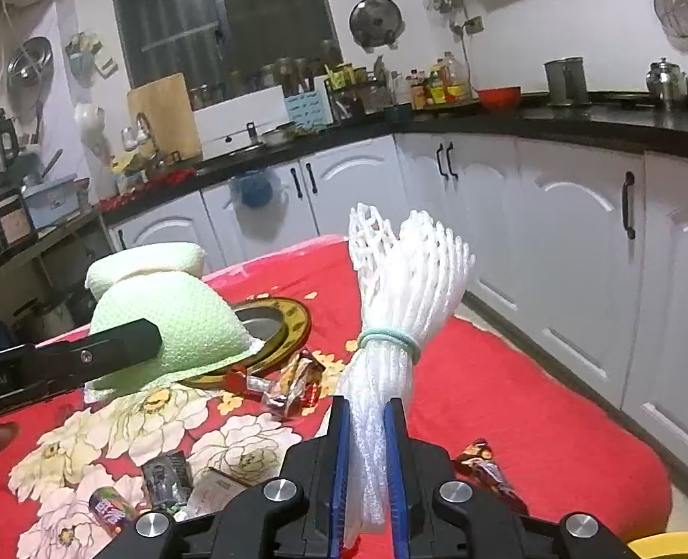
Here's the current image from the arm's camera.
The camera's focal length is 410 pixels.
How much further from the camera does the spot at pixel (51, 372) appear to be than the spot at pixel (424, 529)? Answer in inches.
2.2

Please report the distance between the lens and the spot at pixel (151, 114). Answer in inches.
72.8

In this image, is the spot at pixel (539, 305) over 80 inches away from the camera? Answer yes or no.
no

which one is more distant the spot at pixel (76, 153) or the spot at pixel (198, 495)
spot at pixel (76, 153)

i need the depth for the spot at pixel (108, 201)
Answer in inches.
59.6

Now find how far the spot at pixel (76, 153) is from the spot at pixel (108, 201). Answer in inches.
14.8

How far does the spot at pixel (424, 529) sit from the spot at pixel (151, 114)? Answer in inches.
88.5

